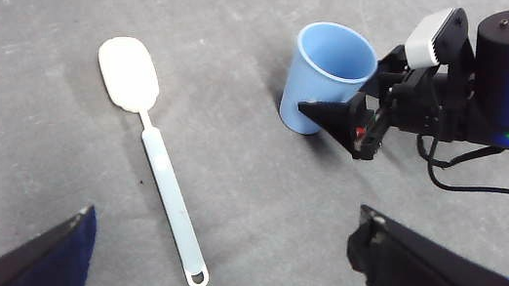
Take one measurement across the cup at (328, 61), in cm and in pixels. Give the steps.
Actual size ≈ 11.9 cm
Edges: (280, 112), (356, 32)
Size in pixels = sqrt((356 - 280)^2 + (112 - 32)^2) = 110 px
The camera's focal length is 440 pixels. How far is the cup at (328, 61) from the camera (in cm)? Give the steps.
Depth = focal length * actual size / size in pixels = 440 * 11.9 / 110 = 47.6 cm
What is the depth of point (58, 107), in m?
0.477
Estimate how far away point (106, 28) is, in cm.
56.2
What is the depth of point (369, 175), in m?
0.498
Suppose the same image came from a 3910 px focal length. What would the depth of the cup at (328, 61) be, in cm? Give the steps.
Depth = focal length * actual size / size in pixels = 3910 * 11.9 / 110 = 423.0 cm
